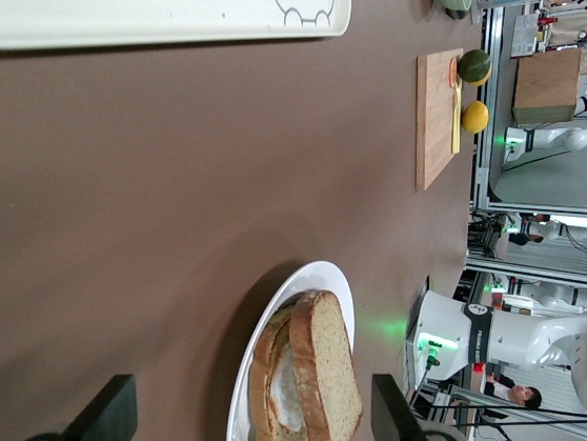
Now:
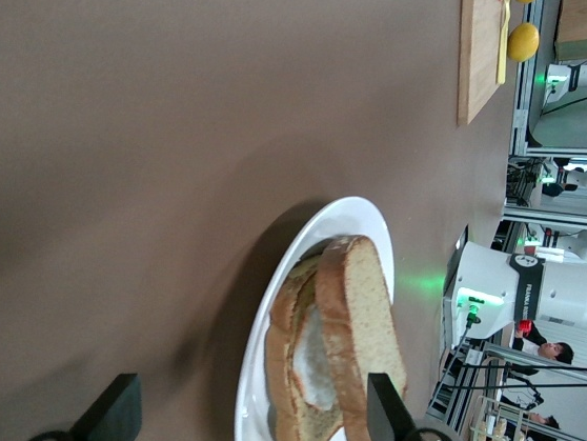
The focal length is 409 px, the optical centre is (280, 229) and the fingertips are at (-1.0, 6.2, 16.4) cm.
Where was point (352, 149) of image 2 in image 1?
[323, 220]
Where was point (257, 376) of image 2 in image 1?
[242, 403]
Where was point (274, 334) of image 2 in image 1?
[256, 367]
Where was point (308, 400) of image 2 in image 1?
[281, 421]
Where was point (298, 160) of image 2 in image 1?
[279, 232]
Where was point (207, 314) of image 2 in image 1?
[204, 357]
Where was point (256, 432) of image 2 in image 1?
out of view
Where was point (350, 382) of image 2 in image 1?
[314, 405]
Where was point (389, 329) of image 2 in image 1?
[348, 366]
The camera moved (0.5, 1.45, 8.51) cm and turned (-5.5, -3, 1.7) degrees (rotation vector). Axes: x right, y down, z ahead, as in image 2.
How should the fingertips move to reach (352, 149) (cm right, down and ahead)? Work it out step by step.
In image 1: (323, 220)
Lens distortion: small
Without the rotation = (323, 220) rotated by (5.5, 3, -1.7) degrees = (344, 179)
Parallax in y = 179 - 149 = 30 px
Pixels from centre = 179 - 229 = -50 px
Depth = (focal length * move down - pixels from centre * move ahead) / parallax = (409 * 1.45 - (-50) * 8.51) / 30 = (593.05 - (-425.5)) / 30 = 1018.55 / 30 = 34.0 cm
Right of the camera = (x - centre x) * depth / focal length = (352 - 280) * 34.0 / 409 = 6.0 cm
Down from the camera = (y - centre y) * depth / focal length = (149 - 229) * 34.0 / 409 = -6.7 cm
From the fingertips = (right, down, depth) - fingertips = (6.0, -6.7, 34.0) - (-1.0, 6.2, 16.4) = (7.0, -12.9, 17.6) cm
Between the fingers? no
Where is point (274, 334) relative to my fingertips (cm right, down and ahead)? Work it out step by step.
In image 1: (256, 367)
Lens distortion: small
Without the rotation = (256, 367) rotated by (5.5, 3, -1.7) degrees = (281, 325)
Parallax in y = 325 - 334 = -9 px, too small to triangulate
Estimated depth ≈ 24.3 cm
Right of the camera = (x - centre x) * depth / focal length = (274 - 280) * 24.3 / 409 = -0.4 cm
Down from the camera = (y - centre y) * depth / focal length = (334 - 229) * 24.3 / 409 = 6.2 cm
From the fingertips = (right, down, depth) - fingertips = (-0.4, 6.2, 24.3) - (-1.0, 6.2, 16.4) = (0.6, 0.0, 7.9) cm
Between the fingers? no
